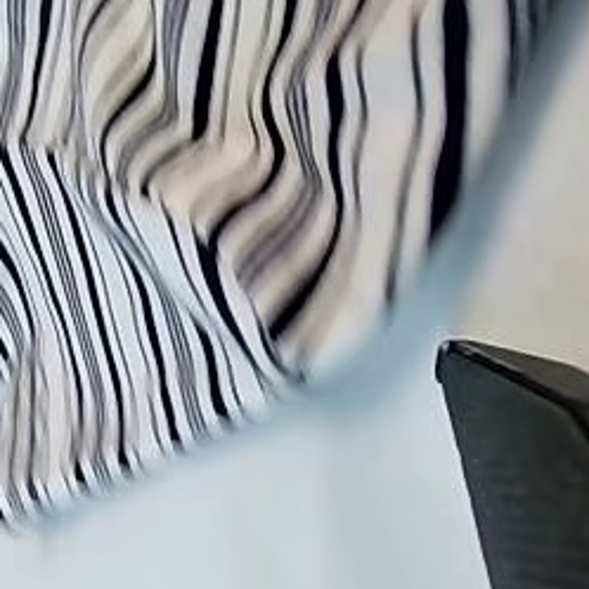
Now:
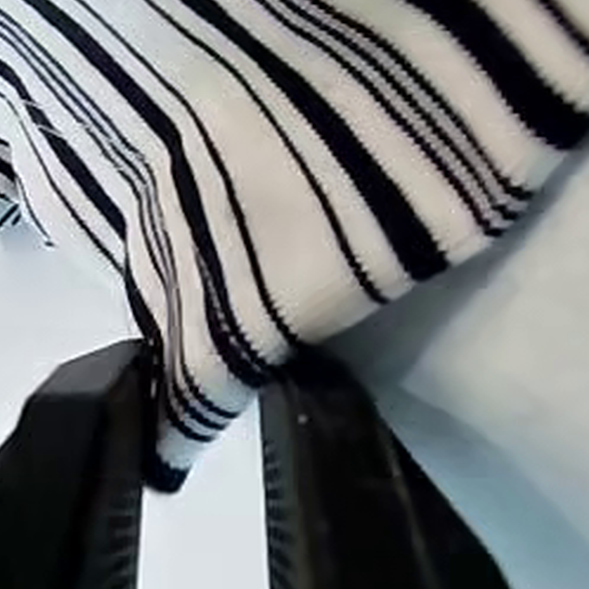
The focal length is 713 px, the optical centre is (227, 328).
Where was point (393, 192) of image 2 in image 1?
moved
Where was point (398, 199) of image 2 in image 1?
moved
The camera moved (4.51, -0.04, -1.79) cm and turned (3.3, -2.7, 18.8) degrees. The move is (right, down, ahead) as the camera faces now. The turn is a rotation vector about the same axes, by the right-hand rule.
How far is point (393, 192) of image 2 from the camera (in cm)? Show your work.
In image 1: it moved, so can't triangulate
Estimated depth ≈ 7.8 cm
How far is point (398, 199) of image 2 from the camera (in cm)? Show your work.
In image 1: it moved, so can't triangulate
Estimated depth ≈ 7.7 cm
